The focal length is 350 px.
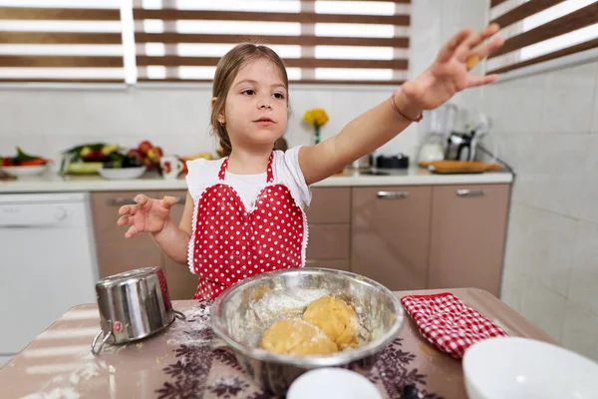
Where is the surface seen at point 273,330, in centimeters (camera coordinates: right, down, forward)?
(-4, 18, 49)

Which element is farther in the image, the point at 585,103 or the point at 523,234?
the point at 523,234

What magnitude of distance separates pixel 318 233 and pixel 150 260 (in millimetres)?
831

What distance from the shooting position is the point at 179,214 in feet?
5.55

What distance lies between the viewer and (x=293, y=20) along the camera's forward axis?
2025mm

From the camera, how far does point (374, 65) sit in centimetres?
212

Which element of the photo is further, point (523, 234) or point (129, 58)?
point (129, 58)

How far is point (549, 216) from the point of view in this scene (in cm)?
148

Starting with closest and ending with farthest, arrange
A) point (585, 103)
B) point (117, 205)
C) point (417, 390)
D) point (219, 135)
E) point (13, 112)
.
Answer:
point (417, 390) < point (219, 135) < point (585, 103) < point (117, 205) < point (13, 112)

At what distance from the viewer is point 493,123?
189 centimetres

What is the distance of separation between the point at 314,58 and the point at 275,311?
5.94 ft

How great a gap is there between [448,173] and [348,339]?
4.78 ft

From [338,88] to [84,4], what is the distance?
4.87 feet

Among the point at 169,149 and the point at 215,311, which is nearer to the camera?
the point at 215,311

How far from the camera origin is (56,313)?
171cm

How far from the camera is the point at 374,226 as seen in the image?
69.1 inches

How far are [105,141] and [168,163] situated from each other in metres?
0.59

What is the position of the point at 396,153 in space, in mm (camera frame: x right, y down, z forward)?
(624, -297, 2250)

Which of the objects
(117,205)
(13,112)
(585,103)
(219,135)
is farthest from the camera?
(13,112)

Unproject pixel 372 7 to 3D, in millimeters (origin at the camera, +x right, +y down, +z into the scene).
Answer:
(429, -1123, 2053)

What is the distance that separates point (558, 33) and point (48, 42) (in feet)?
8.22

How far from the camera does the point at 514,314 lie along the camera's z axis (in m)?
0.62

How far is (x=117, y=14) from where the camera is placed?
1945mm
